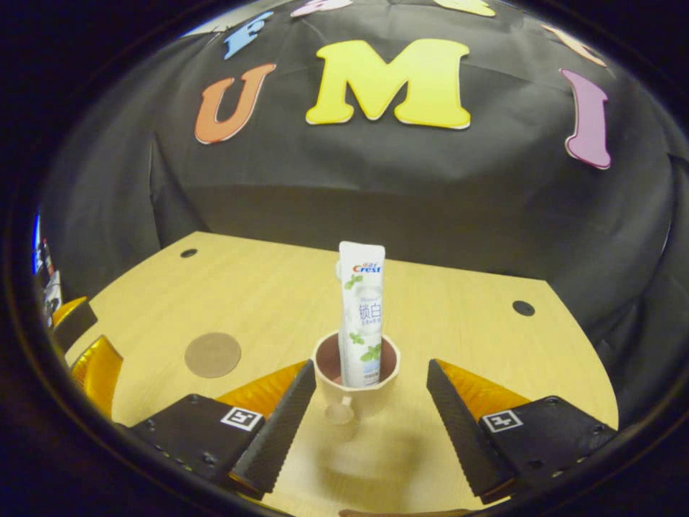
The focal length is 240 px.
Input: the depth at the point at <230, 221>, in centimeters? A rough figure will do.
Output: 62
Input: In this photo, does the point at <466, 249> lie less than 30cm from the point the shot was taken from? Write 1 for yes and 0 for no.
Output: 0
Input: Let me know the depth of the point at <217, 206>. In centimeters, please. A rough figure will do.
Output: 61
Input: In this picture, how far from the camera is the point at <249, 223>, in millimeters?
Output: 605
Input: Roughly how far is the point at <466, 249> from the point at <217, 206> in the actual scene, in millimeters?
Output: 702
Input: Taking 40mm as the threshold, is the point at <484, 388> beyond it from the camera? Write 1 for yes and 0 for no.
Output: 1
